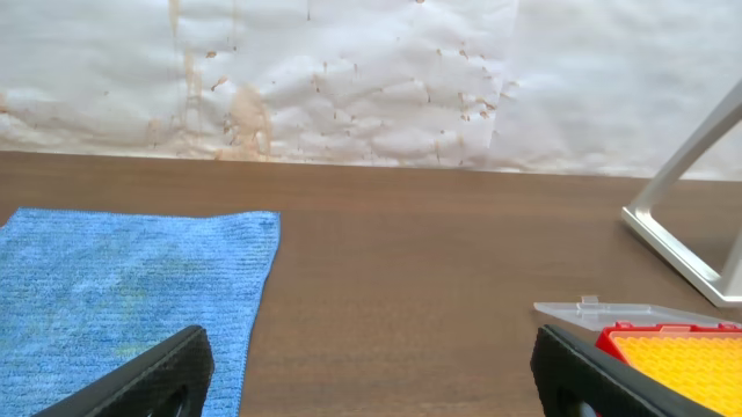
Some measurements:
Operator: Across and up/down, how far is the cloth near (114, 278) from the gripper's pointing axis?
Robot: Left: 0.243 m; down: 0.137 m
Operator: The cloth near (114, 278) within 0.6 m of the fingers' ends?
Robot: Yep
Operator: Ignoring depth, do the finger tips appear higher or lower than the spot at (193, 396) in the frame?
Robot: Higher
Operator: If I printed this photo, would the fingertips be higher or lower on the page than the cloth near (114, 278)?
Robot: Lower
